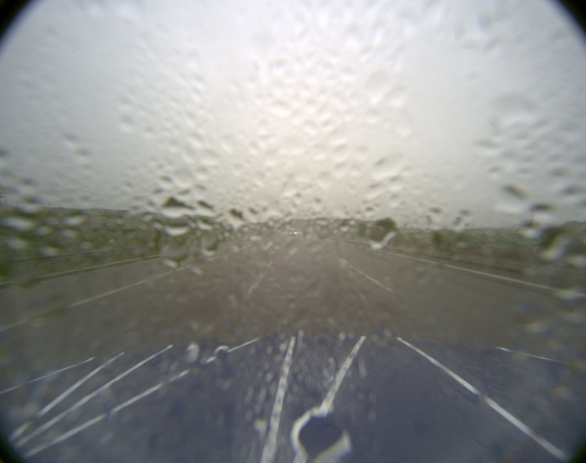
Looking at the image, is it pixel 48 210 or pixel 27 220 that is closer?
pixel 27 220

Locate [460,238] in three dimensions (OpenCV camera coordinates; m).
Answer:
(7.94, 0.21, 9.80)

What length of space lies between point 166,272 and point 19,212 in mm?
15120

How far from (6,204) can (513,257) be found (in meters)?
26.5

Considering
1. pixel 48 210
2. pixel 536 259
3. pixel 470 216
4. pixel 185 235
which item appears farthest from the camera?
pixel 470 216

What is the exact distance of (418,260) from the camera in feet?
33.4

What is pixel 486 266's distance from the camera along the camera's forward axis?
7.69 metres

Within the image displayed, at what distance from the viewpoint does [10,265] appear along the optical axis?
8172 mm

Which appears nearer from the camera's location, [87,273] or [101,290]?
[101,290]

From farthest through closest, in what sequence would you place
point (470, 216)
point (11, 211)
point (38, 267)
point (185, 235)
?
point (470, 216) > point (185, 235) > point (11, 211) > point (38, 267)

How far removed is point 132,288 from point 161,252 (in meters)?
12.6

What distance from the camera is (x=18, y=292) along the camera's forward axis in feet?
21.5

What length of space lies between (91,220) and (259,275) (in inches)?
764

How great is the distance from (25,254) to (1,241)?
1263mm

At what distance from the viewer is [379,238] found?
17.9 metres

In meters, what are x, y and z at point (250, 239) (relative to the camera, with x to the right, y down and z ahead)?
(-9.01, 1.27, 42.42)

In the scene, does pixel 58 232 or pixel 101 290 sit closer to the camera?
pixel 101 290

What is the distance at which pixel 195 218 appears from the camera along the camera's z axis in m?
42.7

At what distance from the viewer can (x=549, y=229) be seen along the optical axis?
2351 cm

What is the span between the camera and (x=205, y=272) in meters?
8.83

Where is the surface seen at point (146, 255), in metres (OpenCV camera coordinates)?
(-11.09, 1.63, 15.42)

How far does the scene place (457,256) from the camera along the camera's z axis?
9.21m

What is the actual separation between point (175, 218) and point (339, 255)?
30821mm
